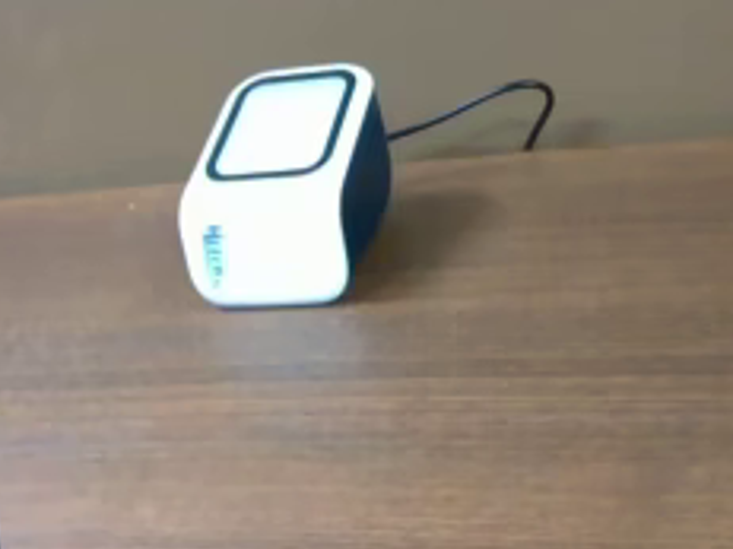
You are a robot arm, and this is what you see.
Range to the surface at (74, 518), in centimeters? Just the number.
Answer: 43.6
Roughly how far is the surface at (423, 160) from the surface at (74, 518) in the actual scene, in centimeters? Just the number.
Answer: 33.6
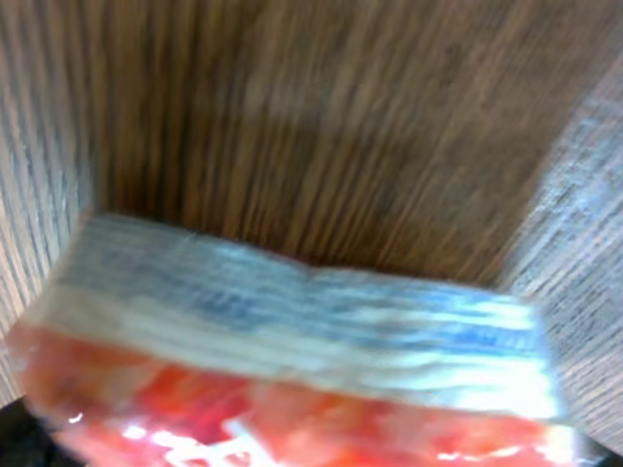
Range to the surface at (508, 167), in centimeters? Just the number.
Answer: 6.4
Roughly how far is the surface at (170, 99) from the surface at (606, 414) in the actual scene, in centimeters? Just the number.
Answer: 12.1
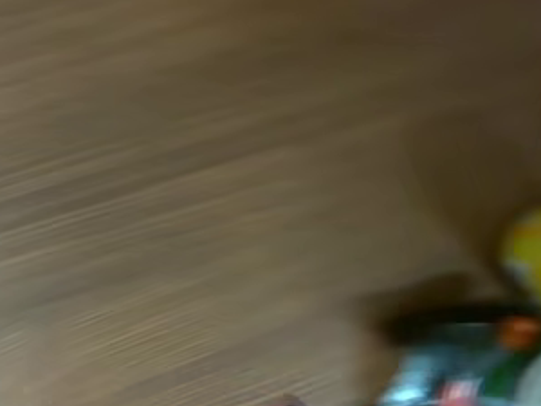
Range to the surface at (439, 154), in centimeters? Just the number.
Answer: 34.2
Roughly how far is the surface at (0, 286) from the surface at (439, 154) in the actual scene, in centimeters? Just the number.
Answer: 24.2
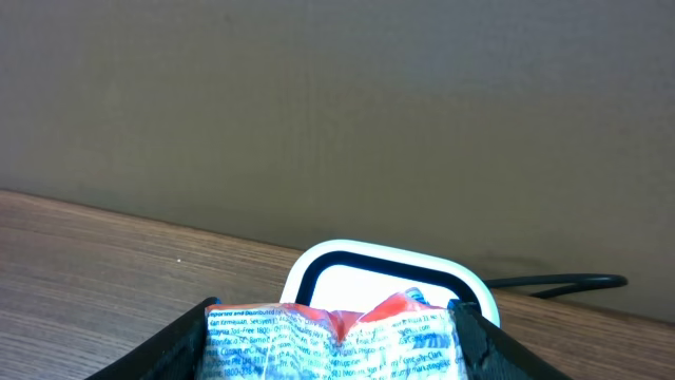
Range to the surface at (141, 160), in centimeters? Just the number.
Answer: 28.5
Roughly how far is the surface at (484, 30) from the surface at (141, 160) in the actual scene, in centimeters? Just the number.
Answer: 26.9
